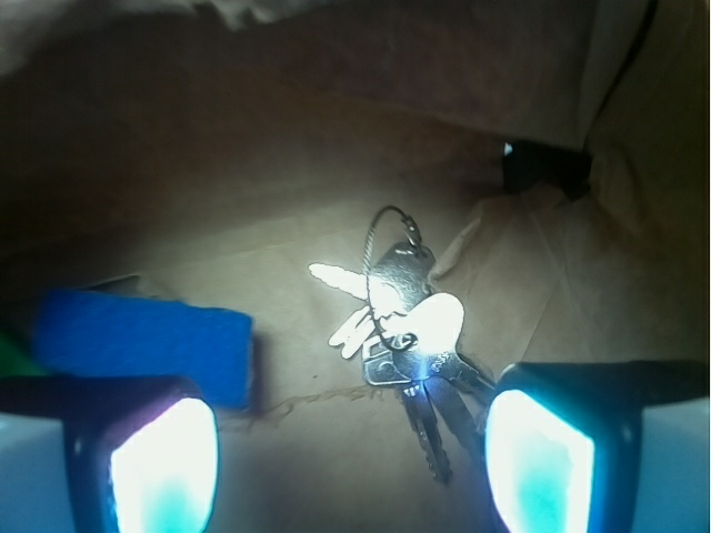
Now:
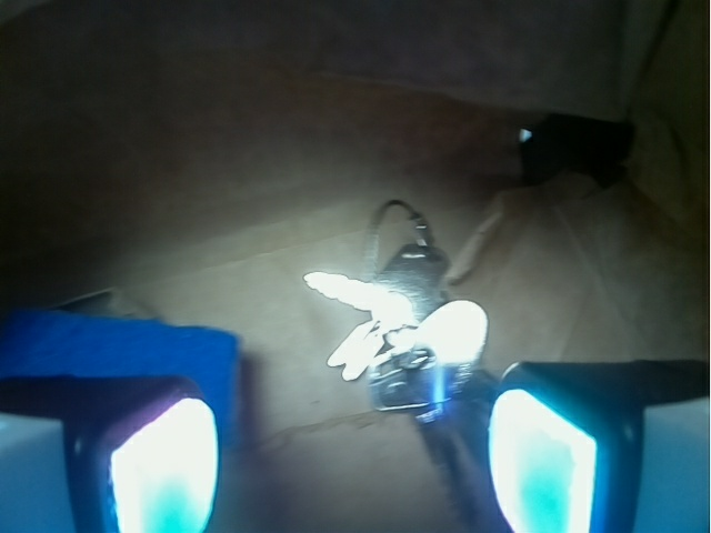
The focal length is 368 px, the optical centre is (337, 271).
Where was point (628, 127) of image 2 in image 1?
[586, 155]
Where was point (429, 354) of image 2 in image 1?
[413, 339]
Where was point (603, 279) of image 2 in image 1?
[568, 279]
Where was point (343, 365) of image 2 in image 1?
[342, 345]
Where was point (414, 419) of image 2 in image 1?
[400, 393]
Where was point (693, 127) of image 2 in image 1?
[644, 156]
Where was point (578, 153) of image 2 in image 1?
[552, 168]
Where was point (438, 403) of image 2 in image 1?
[419, 380]
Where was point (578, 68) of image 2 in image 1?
[546, 106]
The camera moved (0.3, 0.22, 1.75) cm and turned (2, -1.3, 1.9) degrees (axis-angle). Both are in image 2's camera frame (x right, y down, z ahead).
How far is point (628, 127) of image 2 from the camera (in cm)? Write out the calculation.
Match in image 1: (586, 155)
Lens distortion: too large to triangulate
Estimated depth ~ 8.2 cm
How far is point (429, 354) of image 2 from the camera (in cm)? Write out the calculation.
Match in image 1: (413, 339)
Lens distortion: small
Without the rotation = (413, 339) rotated by (-2, 1.3, -1.9) degrees = (425, 350)
Shift in x = 425 - 429 = -4 px, too small to triangulate
Estimated depth ~ 11.5 cm
